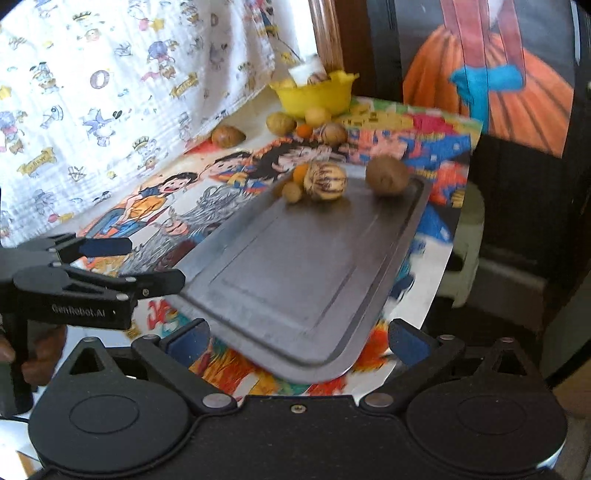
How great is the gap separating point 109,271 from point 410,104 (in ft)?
3.145

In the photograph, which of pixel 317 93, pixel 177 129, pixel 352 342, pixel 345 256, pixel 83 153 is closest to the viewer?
pixel 352 342

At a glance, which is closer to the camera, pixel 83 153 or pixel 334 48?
pixel 83 153

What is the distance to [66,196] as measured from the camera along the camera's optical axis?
0.336 metres

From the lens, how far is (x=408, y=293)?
21.9cm

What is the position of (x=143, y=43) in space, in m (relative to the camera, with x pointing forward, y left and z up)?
(0.322, 0.273, 0.374)

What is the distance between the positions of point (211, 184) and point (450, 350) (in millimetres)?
414

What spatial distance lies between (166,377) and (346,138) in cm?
49.4

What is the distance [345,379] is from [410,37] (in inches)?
37.02

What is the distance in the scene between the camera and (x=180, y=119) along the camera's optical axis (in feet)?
1.496

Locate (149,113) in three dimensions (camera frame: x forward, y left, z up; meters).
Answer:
(0.399, 0.267, 0.255)

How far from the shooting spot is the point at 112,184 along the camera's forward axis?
0.398 meters

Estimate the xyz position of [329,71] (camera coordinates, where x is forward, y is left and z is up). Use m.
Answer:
(0.656, -0.090, 0.521)

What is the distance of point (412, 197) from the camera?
314 mm

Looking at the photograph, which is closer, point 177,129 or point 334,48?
point 177,129

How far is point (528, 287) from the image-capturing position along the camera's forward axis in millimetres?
827

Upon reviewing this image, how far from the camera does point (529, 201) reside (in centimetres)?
71.8

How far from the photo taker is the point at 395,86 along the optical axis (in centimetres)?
77.3

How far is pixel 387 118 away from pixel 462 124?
0.600ft

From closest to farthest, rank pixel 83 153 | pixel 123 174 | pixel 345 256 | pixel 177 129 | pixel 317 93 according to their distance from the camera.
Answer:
pixel 345 256, pixel 83 153, pixel 123 174, pixel 177 129, pixel 317 93

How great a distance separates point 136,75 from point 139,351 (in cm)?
49.7

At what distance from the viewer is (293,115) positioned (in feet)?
1.986

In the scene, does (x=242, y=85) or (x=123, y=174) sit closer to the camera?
(x=123, y=174)
